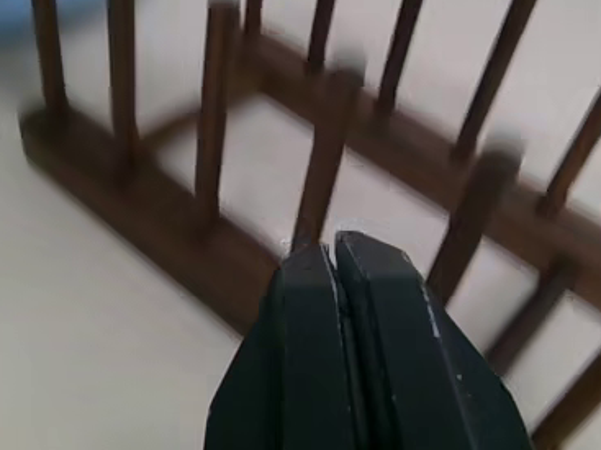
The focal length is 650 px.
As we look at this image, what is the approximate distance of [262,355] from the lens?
0.072m

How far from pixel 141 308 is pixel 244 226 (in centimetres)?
4.1

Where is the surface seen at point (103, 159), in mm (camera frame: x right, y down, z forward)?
(-66, -22, 213)

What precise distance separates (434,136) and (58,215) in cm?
14.2

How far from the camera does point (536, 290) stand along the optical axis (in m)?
0.213

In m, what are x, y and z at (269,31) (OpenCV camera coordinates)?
(-0.014, -0.087, 0.288)

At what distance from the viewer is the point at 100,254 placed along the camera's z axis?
0.204 m

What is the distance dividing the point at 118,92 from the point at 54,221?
4.9cm

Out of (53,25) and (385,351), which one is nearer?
(385,351)

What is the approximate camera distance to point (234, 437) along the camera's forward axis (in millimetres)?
64

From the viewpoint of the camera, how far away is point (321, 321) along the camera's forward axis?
0.238ft

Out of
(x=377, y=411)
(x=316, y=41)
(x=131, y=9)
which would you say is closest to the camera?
(x=377, y=411)

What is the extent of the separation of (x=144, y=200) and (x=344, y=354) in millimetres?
148

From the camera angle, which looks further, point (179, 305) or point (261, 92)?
point (261, 92)

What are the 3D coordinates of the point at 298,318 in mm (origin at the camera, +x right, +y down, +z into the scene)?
(0, 11, 73)

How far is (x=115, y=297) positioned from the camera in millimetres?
193

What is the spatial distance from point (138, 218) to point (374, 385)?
148 mm

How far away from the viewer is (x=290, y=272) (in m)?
0.082

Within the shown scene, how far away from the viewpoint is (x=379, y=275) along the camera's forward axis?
7.8 cm

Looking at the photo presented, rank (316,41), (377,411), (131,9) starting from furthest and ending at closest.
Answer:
1. (316,41)
2. (131,9)
3. (377,411)

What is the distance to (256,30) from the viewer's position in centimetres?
28.2
